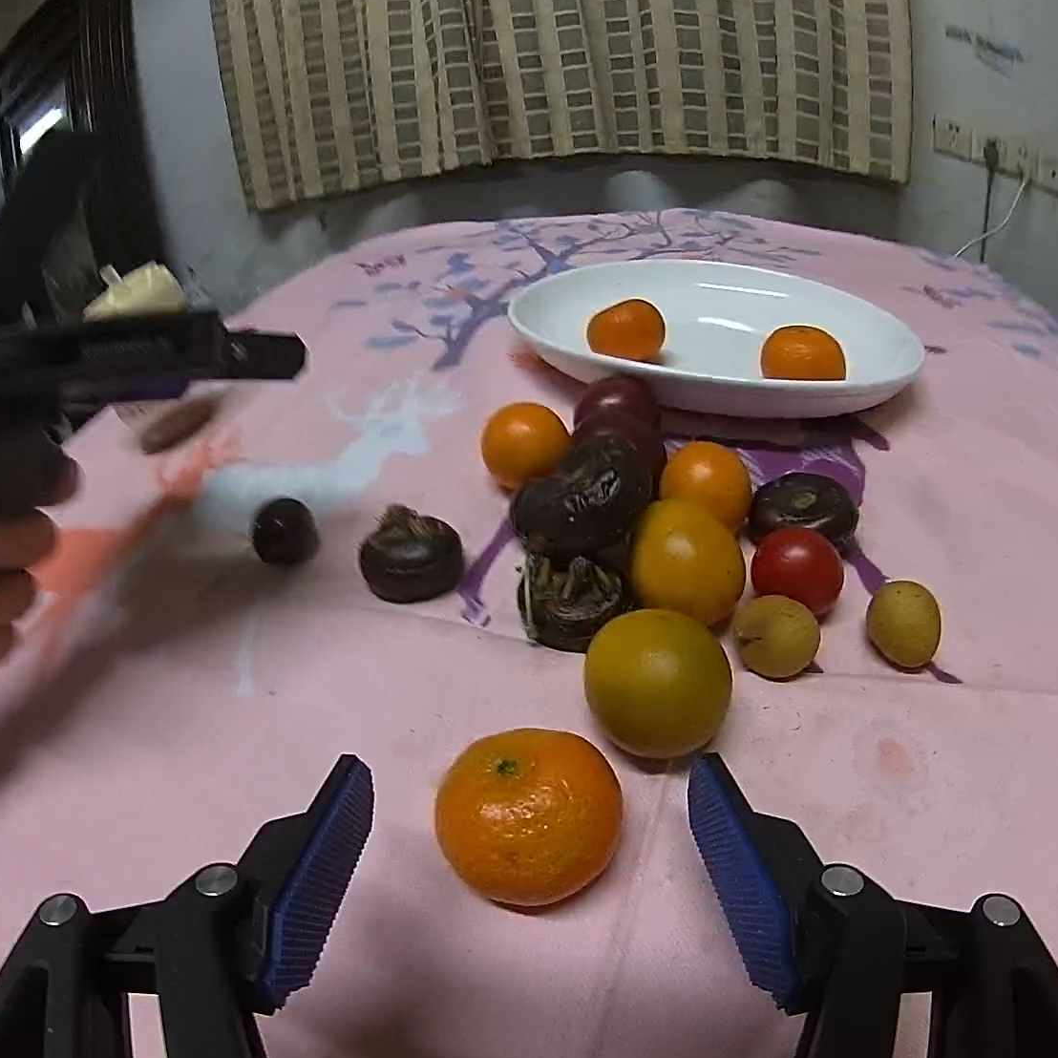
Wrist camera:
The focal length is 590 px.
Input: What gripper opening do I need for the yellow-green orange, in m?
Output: 0.037 meters
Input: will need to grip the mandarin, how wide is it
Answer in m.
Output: 0.042 meters
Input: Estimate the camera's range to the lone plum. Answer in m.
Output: 0.217 meters
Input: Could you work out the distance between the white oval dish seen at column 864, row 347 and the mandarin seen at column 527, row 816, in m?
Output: 0.361 meters
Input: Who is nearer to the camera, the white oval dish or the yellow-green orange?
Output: the yellow-green orange
